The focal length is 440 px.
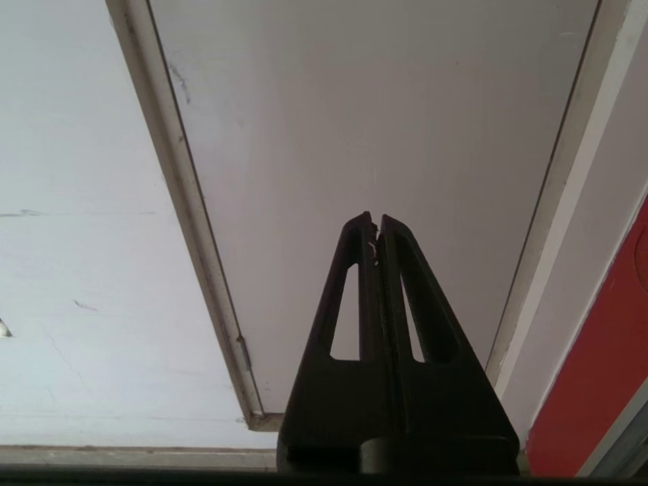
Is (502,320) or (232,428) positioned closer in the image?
(502,320)

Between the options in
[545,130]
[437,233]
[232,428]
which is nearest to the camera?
[545,130]

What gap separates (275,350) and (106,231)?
0.40 meters

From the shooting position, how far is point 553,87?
53.3cm

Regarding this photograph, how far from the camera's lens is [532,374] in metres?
0.86

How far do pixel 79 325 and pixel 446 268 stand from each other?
684 millimetres

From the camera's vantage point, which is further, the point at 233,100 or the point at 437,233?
the point at 437,233

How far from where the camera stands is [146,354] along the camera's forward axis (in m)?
0.89

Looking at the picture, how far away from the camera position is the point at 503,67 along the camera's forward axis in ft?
1.71

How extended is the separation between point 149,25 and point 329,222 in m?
0.35

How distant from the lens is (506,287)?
0.76 m

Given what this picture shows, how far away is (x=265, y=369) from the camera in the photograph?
3.111 feet

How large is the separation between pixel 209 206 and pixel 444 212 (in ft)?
1.17

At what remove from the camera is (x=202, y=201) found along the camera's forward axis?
67.5 cm

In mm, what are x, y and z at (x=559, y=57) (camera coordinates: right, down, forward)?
(281, -220, 510)

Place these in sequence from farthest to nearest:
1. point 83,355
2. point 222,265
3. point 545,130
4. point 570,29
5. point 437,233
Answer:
point 83,355
point 222,265
point 437,233
point 545,130
point 570,29

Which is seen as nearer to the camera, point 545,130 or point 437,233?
point 545,130

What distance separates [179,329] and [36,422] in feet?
1.94

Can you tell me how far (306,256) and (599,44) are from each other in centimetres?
48.9

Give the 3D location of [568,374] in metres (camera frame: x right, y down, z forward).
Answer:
(0.459, 0.246, 0.797)

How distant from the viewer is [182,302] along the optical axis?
2.562ft

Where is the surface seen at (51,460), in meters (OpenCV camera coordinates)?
(-0.727, 0.582, 1.187)

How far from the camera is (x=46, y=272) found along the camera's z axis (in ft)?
2.46
